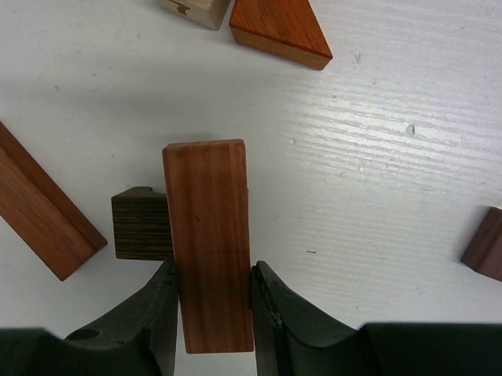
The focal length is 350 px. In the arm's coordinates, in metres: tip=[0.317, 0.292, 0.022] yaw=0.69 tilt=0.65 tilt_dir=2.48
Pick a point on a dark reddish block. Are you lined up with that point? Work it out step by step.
Dark reddish block: pixel (486, 244)
Where the gripper would land if it went straight down: (215, 267)
Offset right in the picture ≈ 0.119 m
Offset up in the picture ≈ 0.006 m
Picture right, in the arm's axes = (cos(yaw), sin(yaw)) = (cos(0.69), sin(0.69)) = (0.771, 0.637)
Picture up, in the arm's axes = (-sin(yaw), cos(yaw)) = (-0.637, 0.771)
Move = offset right × picture right + offset up × picture up = 0.119 × (0.771, 0.637) + 0.006 × (-0.637, 0.771) = (0.088, 0.080) m
Target = tip + move = (0.317, 0.292) + (0.088, 0.080) = (0.405, 0.372) m
Distance to move = √(0.088² + 0.080²) = 0.119 m
Lined up (within 0.02 m)? 0.119 ≥ 0.02, so no
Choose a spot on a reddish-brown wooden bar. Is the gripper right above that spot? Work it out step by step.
Reddish-brown wooden bar: pixel (208, 237)
Where the gripper would land if it went straight down: (215, 267)
Offset right in the picture ≈ 0.000 m
Offset up in the picture ≈ 0.017 m
Picture right, in the arm's axes = (cos(yaw), sin(yaw)) = (cos(0.69), sin(0.69)) = (0.771, 0.637)
Picture up, in the arm's axes = (-sin(yaw), cos(yaw)) = (-0.637, 0.771)
Move = offset right × picture right + offset up × picture up = 0.000 × (0.771, 0.637) + 0.017 × (-0.637, 0.771) = (-0.011, 0.013) m
Target = tip + move = (0.317, 0.292) + (-0.011, 0.013) = (0.306, 0.305) m
Distance to move = √((-0.011)² + 0.013²) = 0.017 m
Lined up (within 0.02 m)? 0.017 < 0.02, so yes
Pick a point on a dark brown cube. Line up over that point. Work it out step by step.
Dark brown cube: pixel (142, 226)
Where the gripper would land if it went straight down: (215, 267)
Offset right in the picture ≈ -0.033 m
Offset up in the picture ≈ 0.015 m
Picture right, in the arm's axes = (cos(yaw), sin(yaw)) = (cos(0.69), sin(0.69)) = (0.771, 0.637)
Picture up, in the arm's axes = (-sin(yaw), cos(yaw)) = (-0.637, 0.771)
Move = offset right × picture right + offset up × picture up = -0.033 × (0.771, 0.637) + 0.015 × (-0.637, 0.771) = (-0.035, -0.009) m
Target = tip + move = (0.317, 0.292) + (-0.035, -0.009) = (0.282, 0.283) m
Distance to move = √((-0.035)² + (-0.009)²) = 0.036 m
Already lined up (within 0.02 m)? 0.036 ≥ 0.02, so no
